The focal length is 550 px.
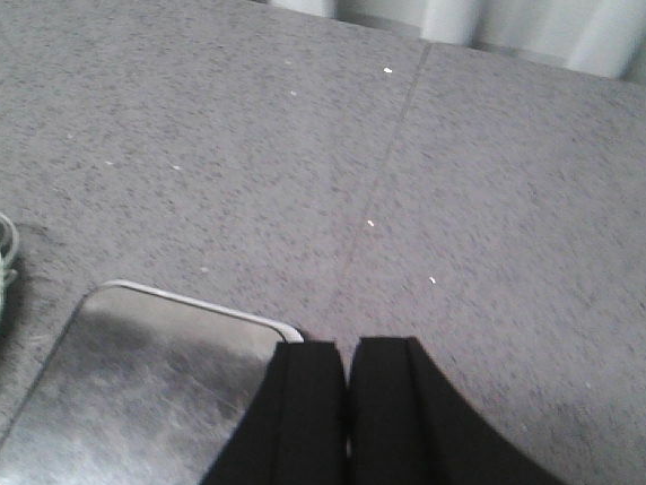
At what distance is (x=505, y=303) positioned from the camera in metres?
0.383

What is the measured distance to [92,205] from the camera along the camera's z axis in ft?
1.407

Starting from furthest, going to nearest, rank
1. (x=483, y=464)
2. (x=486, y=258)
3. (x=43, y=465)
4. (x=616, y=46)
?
1. (x=616, y=46)
2. (x=486, y=258)
3. (x=43, y=465)
4. (x=483, y=464)

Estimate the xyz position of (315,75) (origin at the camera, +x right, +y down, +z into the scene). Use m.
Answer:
(-0.006, -0.148, 0.491)

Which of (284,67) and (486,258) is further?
(284,67)

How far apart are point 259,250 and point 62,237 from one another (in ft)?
0.476

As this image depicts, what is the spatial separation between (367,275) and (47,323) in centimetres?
22.0

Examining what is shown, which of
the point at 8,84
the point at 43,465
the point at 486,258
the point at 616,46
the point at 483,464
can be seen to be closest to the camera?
the point at 483,464

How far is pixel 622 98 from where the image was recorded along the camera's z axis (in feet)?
1.539

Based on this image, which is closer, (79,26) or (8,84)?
(8,84)

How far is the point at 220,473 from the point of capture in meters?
0.073

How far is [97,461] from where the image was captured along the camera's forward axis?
1.005 ft

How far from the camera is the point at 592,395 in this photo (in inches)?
13.86

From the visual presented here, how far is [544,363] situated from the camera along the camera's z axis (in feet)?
1.188

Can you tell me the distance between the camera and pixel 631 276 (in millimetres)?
390

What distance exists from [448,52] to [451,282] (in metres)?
0.229

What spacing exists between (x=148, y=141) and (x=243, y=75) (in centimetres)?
10.4

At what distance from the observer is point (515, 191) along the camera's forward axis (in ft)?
1.399

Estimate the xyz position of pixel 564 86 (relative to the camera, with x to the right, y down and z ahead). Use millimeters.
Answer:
(209, -135, 478)

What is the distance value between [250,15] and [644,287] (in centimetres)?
41.0

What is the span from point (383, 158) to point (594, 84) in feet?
0.661

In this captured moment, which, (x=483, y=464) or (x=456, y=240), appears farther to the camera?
(x=456, y=240)

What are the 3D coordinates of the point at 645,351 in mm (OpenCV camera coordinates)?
(211, 71, 365)
